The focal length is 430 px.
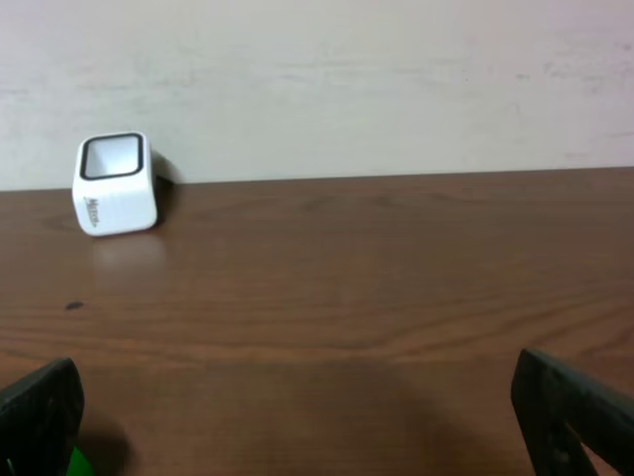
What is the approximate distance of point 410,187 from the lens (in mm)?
578

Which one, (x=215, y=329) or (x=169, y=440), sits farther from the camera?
(x=215, y=329)

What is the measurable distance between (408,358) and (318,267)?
0.135m

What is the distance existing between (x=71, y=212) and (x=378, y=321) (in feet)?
1.393

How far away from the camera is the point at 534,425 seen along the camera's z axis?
91 millimetres

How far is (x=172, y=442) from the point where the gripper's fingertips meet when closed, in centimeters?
21.1

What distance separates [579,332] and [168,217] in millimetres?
436

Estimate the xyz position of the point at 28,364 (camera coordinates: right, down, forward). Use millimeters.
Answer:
(-225, 98, 317)

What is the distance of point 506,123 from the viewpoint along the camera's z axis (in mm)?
572

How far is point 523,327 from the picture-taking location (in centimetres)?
34.8

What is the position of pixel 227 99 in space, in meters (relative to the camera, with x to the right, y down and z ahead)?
(-0.115, -0.178, 0.545)

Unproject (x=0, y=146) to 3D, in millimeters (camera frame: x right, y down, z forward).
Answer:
(-442, -128, 566)

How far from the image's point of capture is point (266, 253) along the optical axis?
0.448 metres

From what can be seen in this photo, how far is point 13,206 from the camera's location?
0.558m

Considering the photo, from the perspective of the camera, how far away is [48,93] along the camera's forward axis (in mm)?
532

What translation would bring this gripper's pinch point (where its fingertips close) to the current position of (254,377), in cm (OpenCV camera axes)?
(-3.9, 6.6, 21.2)

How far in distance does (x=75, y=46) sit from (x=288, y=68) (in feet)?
0.863

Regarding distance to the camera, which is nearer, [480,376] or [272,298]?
[480,376]

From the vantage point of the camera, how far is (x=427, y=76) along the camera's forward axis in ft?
1.762

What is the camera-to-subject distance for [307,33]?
50.7cm

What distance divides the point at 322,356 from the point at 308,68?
1.187 feet

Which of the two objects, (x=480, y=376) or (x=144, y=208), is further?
(x=144, y=208)

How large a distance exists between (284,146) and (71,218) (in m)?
0.290

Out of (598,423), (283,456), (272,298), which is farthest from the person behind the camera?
(272,298)

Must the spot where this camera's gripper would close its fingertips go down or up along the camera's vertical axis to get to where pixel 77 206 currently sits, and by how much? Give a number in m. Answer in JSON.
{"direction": "up", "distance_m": 0.068}

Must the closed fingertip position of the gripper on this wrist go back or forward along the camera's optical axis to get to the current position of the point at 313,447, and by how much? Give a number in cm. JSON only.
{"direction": "forward", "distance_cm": 16.6}

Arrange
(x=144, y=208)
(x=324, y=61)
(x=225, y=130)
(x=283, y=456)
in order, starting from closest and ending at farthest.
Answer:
(x=283, y=456), (x=144, y=208), (x=324, y=61), (x=225, y=130)
